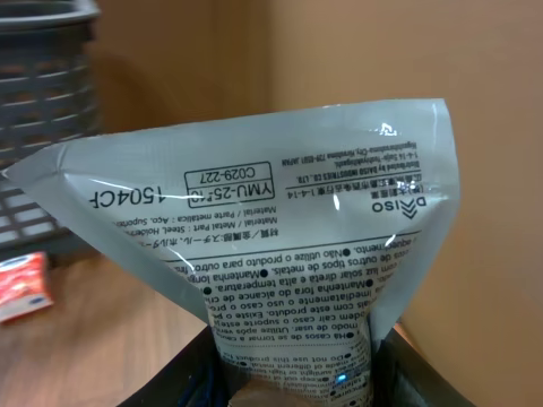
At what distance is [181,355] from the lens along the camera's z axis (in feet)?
0.240

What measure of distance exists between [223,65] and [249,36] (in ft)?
0.271

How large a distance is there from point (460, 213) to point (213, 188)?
0.278m

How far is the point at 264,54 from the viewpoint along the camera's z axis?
0.822 m

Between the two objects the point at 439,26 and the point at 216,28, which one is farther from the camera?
the point at 216,28

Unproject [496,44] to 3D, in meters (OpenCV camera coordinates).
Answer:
(0.151, -0.107, 0.233)

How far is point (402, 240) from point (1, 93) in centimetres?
42.3

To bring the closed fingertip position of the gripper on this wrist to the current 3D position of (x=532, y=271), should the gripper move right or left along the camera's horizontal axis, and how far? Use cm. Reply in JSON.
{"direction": "right", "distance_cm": 16.5}

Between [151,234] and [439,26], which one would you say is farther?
[439,26]

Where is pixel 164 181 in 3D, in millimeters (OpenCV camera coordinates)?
(-19, -4, 69)

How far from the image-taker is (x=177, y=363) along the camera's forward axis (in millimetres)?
70

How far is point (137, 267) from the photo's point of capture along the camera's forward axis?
0.234ft

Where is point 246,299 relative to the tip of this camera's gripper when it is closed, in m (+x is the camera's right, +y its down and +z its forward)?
(-0.012, -0.017, -0.026)

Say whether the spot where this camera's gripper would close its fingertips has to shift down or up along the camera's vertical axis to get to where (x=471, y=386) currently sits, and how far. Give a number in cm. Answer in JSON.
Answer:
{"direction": "down", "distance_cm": 12.4}

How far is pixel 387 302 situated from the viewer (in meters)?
0.071

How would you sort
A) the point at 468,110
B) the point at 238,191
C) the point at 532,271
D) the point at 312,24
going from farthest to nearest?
the point at 312,24, the point at 468,110, the point at 532,271, the point at 238,191

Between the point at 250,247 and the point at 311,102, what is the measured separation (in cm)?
57.2

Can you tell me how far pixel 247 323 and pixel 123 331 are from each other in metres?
0.374

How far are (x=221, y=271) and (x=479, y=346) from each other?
0.993 feet

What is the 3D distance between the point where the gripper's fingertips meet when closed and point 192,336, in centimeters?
32.3

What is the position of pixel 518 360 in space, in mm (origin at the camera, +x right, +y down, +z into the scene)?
(178, 113, 248)

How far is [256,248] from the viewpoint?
0.218ft

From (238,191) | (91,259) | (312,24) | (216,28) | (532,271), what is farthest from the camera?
(216,28)

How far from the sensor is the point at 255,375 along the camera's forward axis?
0.075m

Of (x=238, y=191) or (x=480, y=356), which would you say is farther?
(x=480, y=356)

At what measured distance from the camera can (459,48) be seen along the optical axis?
0.266 m

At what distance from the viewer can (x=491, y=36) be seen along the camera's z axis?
23.6 centimetres
